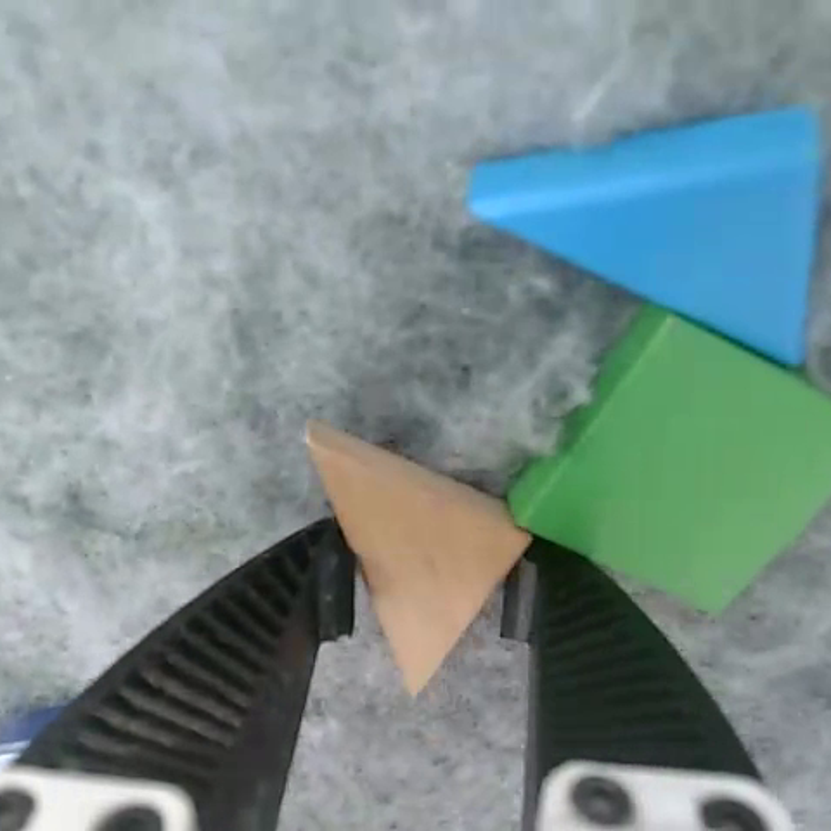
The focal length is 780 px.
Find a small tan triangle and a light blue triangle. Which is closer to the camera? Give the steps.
Small tan triangle: at (421, 541), depth ~ 12.0 cm
Light blue triangle: at (676, 217), depth ~ 10.0 cm
Comparison: 10.0 < 12.0
Answer: light blue triangle
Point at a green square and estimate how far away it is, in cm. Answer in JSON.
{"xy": [696, 454], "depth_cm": 11.7}
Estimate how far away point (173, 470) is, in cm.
12.7
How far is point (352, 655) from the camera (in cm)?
14.4
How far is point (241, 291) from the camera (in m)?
0.113
